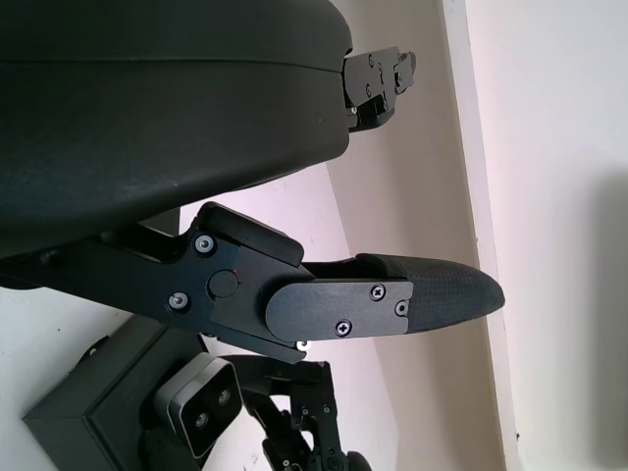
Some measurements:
The point at (x=562, y=248) and the box at pixel (x=83, y=431): which one is nearer to the camera? Format: JSON
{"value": "box at pixel (x=83, y=431)"}
depth from camera for the point at (x=544, y=336)
Measure in centimeters. Format: JSON
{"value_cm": 72.9}
At what distance from the camera does the point at (x=549, y=364) appear, in centimeters? Format: JSON
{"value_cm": 75.2}
Measure the straight-line distance from the point at (x=46, y=325) to the point at (x=576, y=23). Measure in centimeters. Format: JSON
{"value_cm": 68.0}
The point at (x=46, y=325) or the point at (x=611, y=318): which one is farther away from the camera? Format: JSON
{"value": "point at (x=611, y=318)"}
The point at (x=479, y=387) is further than the point at (x=576, y=23) by how much, in centimeters? Format: JSON
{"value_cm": 25.4}
how far apart the box at pixel (x=83, y=431) and the point at (x=562, y=248)
Measure in centimeters. Format: JSON
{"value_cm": 71.8}
Distance from the point at (x=479, y=387) to the point at (x=544, y=336), in centimeters? Format: JSON
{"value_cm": 16.2}
